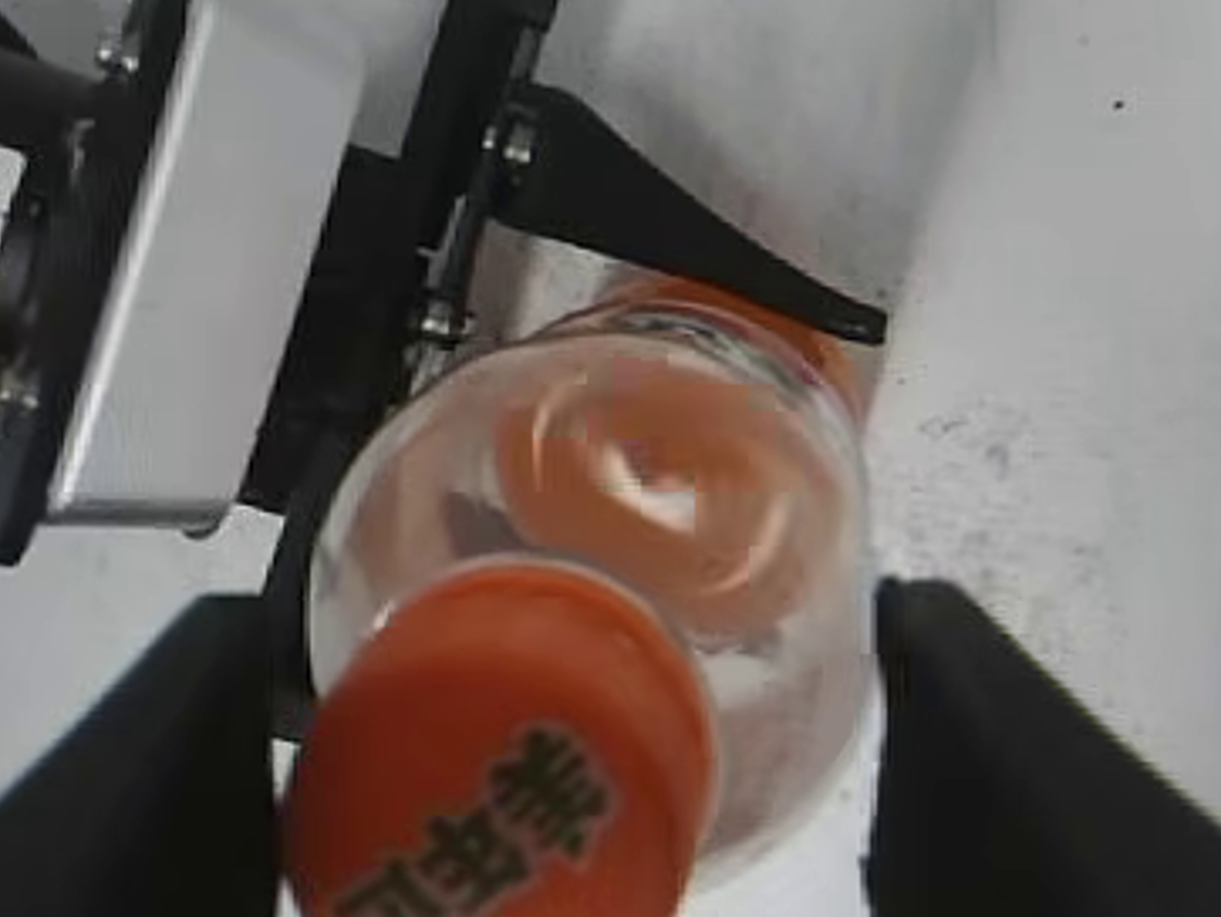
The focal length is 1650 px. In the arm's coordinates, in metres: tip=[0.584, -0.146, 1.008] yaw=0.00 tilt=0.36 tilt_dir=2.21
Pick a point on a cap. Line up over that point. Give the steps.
Cap: at (500, 800)
Spot straight below the gripper: (579, 722)
Error right in the image ≈ -0.005 m
Error up in the image ≈ -0.004 m
Image right, in the arm's axes = (cos(yaw), sin(yaw)) = (cos(0.00), sin(0.00)) = (1.000, 0.000)
Image up, in the arm's axes = (-sin(yaw), cos(yaw)) = (0.000, 1.000)
Move = error right × image right + error up × image up = -0.005 × (1.000, 0.000) + (-0.004) × (0.000, 1.000) = (-0.005, -0.004) m
New position = tip + move = (0.584, -0.146) + (-0.005, -0.004) = (0.579, -0.150) m
Distance to move = √((-0.005)² + (-0.004)²) = 0.006 m
Lined up to begin with (within 0.02 m)? 0.006 < 0.02, so yes
